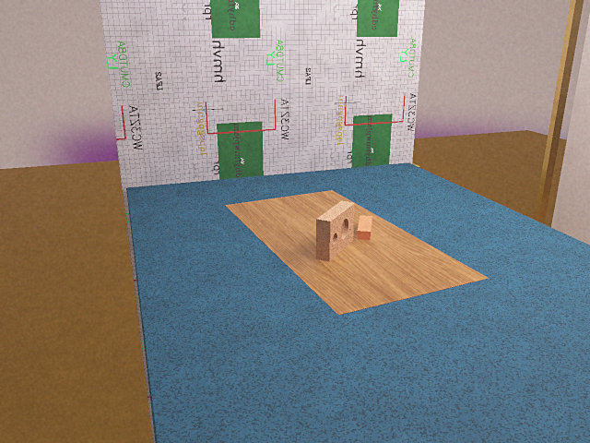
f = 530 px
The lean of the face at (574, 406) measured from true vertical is 90 deg.
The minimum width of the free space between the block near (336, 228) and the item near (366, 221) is 0.9 cm.
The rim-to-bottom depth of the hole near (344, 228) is 0.8 cm.
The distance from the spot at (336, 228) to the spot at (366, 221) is 15.2 cm.
